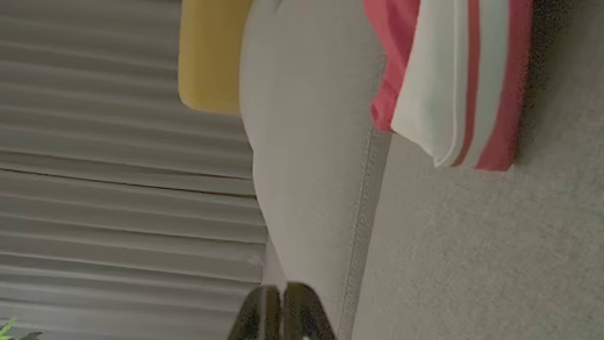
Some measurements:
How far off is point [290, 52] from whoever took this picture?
I'd say 100.0 cm.
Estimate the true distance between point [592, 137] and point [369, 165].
41.6 cm
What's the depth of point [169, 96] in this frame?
That's 365.6 cm.
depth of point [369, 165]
59.7 cm from the camera.
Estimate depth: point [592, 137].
18.1 cm or so.
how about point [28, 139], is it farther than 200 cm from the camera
yes
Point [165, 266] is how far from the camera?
Point [165, 266] sits about 392.4 cm away.
